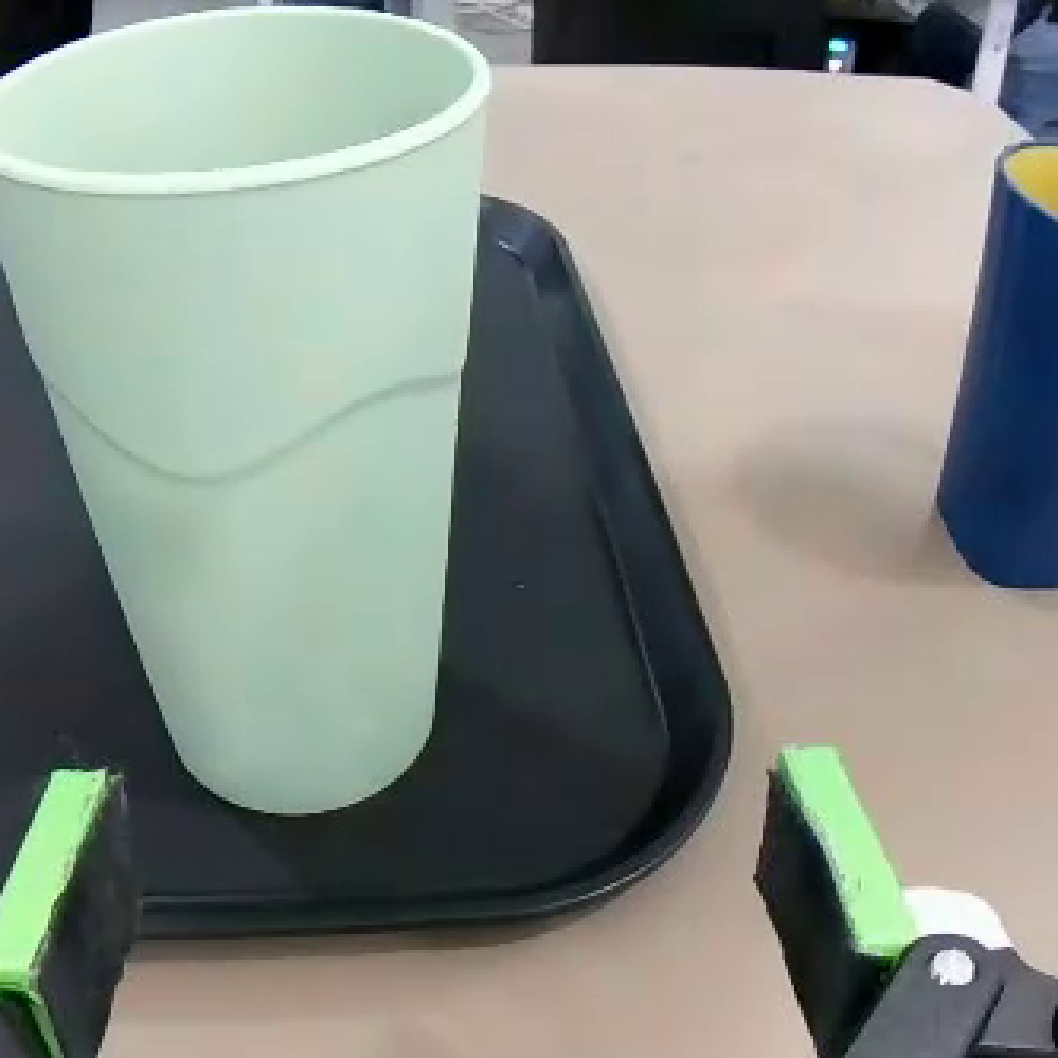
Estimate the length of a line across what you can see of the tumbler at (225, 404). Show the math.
Actual span ≈ 7.3 cm
Endpoints: (45, 389), (457, 424)
Apparent span = √((457 - 45)² + (424 - 389)²) = 413 px
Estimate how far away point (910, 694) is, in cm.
28.6
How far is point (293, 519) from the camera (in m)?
0.195
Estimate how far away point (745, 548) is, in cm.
33.3
